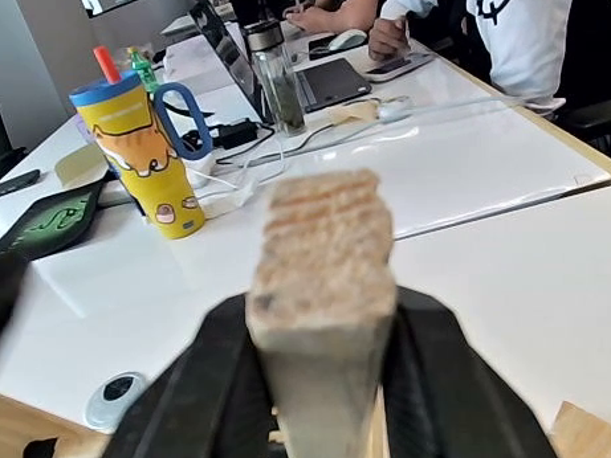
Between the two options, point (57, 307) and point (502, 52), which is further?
point (502, 52)

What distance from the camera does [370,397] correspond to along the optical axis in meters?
0.078

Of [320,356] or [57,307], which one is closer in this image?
[320,356]

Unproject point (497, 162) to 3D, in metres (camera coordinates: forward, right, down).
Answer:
(0.523, 0.245, -0.084)

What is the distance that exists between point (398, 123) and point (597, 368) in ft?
1.731

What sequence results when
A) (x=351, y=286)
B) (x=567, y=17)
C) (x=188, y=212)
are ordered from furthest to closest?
(x=567, y=17)
(x=188, y=212)
(x=351, y=286)

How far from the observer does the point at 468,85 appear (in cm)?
76.7

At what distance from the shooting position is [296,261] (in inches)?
2.85

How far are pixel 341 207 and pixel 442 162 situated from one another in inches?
20.62

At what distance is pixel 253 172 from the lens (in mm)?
701

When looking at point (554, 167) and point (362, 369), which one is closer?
point (362, 369)

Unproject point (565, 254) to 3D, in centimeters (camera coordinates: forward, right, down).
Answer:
(35.8, 23.5, 2.4)

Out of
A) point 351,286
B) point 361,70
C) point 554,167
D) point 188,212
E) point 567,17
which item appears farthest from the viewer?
point 361,70

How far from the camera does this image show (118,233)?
2.133 ft

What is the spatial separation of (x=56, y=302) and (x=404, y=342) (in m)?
0.580

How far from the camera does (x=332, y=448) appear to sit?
93mm

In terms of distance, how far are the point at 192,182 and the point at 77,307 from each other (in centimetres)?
29.2

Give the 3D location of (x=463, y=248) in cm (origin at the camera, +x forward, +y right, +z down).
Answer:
(40.3, 15.9, 2.0)

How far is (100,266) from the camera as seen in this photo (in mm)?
578

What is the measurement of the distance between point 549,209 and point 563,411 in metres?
0.242

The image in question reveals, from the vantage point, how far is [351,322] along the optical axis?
6.3 cm

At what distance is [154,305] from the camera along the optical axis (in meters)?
0.464

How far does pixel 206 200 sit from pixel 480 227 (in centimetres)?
41.2
